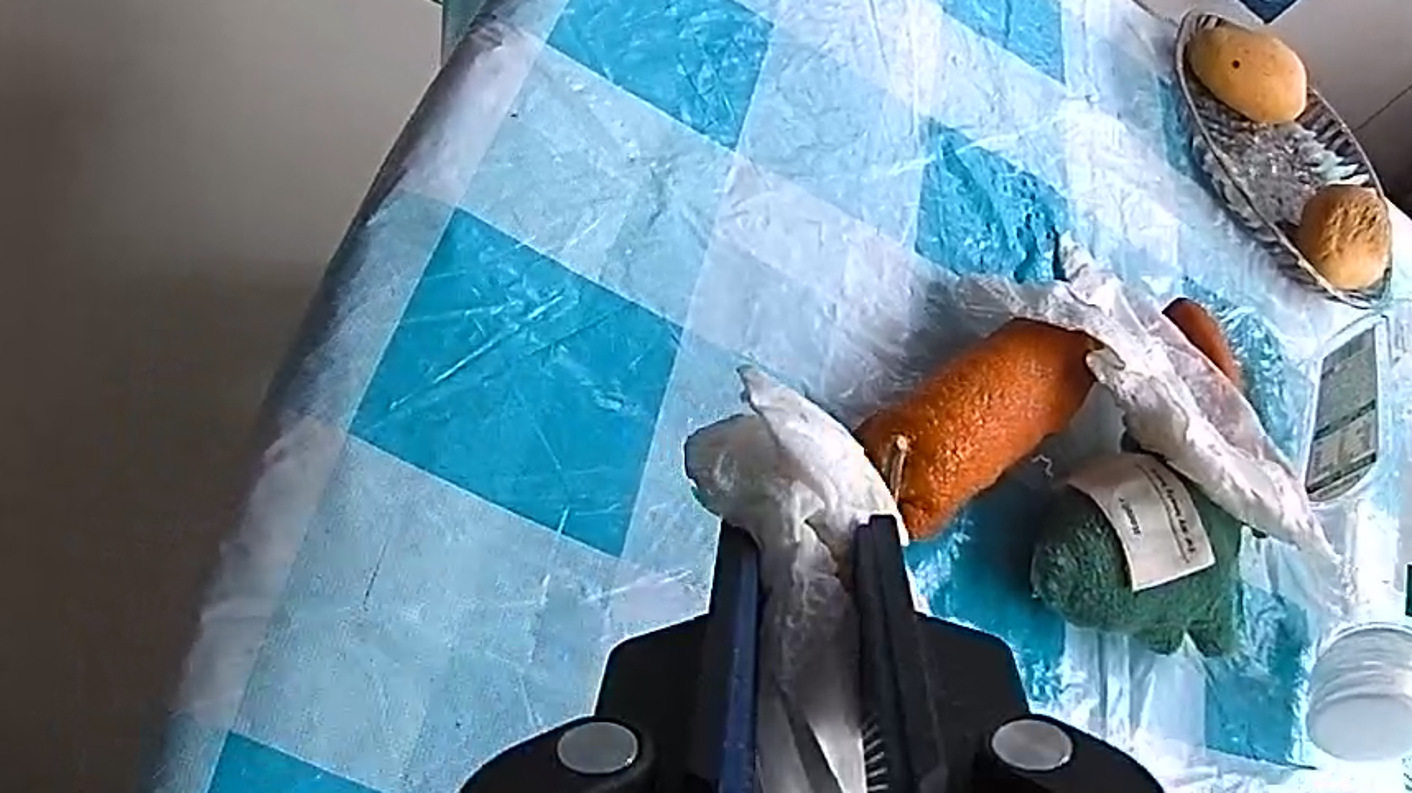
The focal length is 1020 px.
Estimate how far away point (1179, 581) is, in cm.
22.3
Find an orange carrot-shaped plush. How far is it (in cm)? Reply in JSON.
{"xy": [973, 418], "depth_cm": 22.1}
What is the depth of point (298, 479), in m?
0.16
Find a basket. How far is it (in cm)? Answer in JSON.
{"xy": [1269, 160], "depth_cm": 41.5}
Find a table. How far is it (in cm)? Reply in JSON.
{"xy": [532, 213], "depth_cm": 21.1}
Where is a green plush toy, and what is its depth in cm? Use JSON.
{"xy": [1147, 570], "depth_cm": 21.9}
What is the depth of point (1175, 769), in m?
0.22
